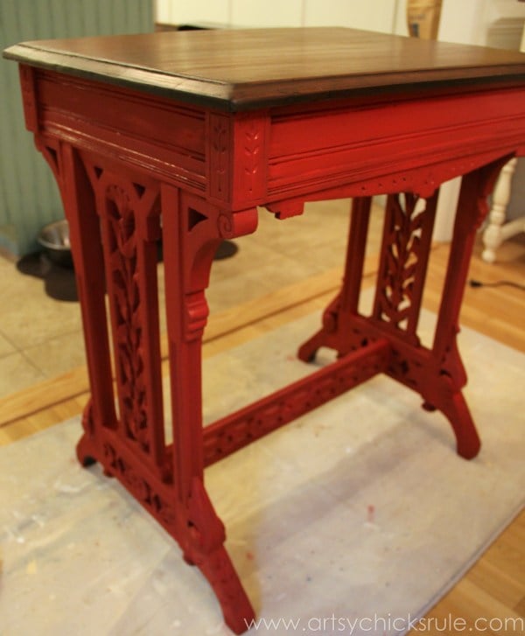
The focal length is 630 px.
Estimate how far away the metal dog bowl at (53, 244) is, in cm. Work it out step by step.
Endpoints: (63, 219), (69, 268)
Real size ≈ 18.8 cm
Size in pixels = √((69 - 63)² + (268 - 219)²) = 49 px
Depth = focal length × real size / size in pixels = 630 × 18.8 / 49 = 241.7 cm
